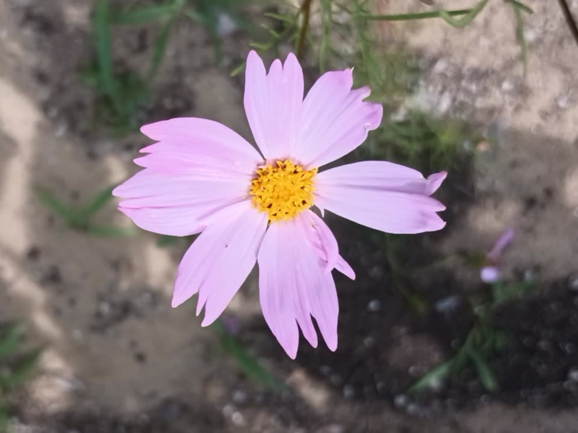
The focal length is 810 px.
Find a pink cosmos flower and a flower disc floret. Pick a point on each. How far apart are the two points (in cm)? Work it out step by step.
Pink cosmos flower: pixel (275, 197), depth ≈ 17.3 cm
Flower disc floret: pixel (282, 189), depth ≈ 17.3 cm
Offset in the image plane ≈ 0.2 cm
Depth offset = 17.3 - 17.3 = 0.0 cm
Straight-line distance = √(offset in the image plane² + depth offset²) = √(0.2² + 0.0²) = 0.2 cm
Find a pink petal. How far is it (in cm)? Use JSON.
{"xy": [296, 285], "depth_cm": 17.3}
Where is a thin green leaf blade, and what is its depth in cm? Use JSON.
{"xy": [247, 359], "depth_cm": 25.4}
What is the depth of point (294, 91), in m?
0.155
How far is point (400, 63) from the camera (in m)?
0.241
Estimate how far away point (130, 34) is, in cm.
24.8
